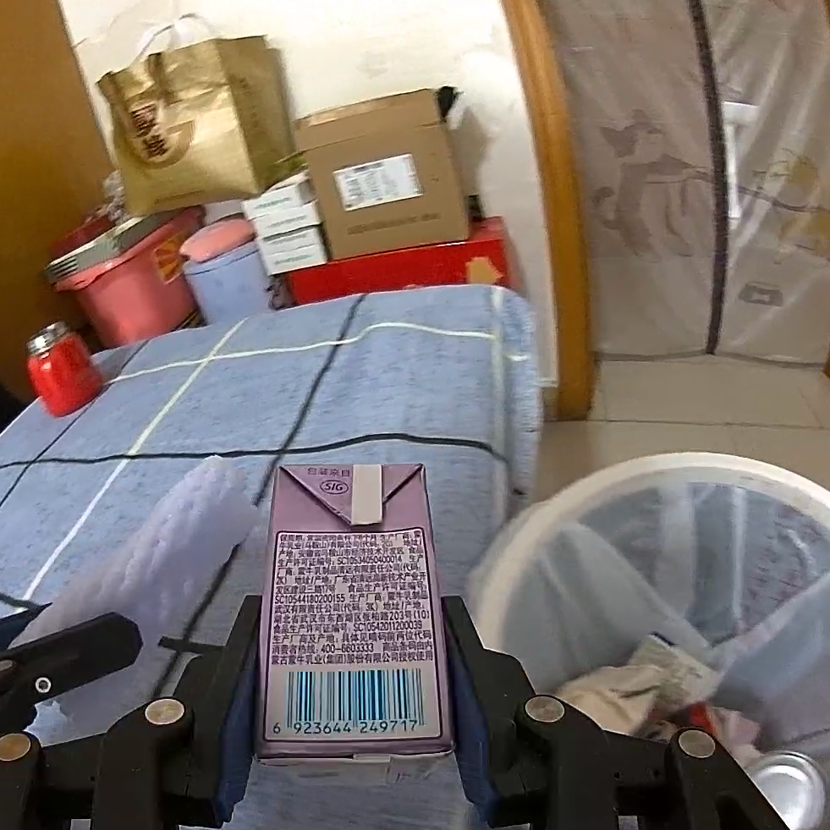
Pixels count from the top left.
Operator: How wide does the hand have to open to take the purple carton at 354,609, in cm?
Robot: 3.5
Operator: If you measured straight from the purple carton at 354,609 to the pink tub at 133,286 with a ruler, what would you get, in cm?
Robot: 98.3
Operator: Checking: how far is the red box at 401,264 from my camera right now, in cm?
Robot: 83.4
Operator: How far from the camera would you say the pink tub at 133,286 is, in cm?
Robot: 89.5
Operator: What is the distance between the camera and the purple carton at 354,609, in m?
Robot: 0.101
